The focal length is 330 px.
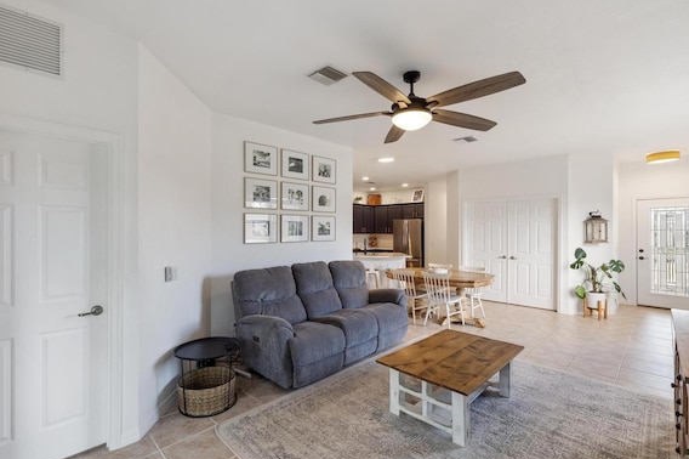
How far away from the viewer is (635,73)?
106 inches

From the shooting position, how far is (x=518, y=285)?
5997mm

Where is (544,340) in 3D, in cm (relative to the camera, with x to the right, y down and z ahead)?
(244, 137, 412)

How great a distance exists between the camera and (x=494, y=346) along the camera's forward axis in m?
2.69

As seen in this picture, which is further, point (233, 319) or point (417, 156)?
point (417, 156)

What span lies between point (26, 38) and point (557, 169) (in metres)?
6.42

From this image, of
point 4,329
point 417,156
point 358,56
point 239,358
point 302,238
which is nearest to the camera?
point 4,329

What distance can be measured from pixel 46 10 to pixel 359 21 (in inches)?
69.0

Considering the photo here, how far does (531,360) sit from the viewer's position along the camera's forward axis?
137 inches

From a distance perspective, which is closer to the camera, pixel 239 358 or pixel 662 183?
pixel 239 358

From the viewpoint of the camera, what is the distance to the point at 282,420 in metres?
2.31

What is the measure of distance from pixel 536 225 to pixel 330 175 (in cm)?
375

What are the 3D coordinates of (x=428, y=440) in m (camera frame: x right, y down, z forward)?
(0.54, 1.37, 2.13)

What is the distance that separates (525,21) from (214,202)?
2.99m

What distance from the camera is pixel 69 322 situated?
1.89m

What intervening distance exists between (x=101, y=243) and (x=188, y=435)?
139 centimetres

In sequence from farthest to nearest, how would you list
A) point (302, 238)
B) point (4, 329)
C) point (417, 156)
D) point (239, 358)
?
point (417, 156) → point (302, 238) → point (239, 358) → point (4, 329)

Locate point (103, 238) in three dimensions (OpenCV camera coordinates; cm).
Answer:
(-152, 6, 199)

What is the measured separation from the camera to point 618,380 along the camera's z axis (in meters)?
3.05

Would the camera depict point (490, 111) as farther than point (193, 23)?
Yes

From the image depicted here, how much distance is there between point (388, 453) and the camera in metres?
1.99

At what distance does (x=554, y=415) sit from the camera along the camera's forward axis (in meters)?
2.43

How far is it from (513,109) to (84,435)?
4.44 meters
